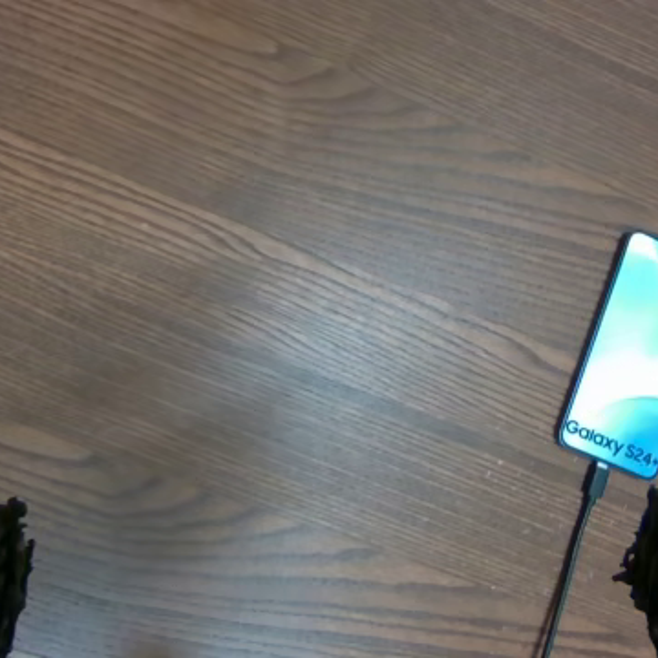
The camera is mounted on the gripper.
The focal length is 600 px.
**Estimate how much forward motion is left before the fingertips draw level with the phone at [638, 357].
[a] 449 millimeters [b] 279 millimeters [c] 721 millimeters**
b

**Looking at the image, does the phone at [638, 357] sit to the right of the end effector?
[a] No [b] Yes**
b

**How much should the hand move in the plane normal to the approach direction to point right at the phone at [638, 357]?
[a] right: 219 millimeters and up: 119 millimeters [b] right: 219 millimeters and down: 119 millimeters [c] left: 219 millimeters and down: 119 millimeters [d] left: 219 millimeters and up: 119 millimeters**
b

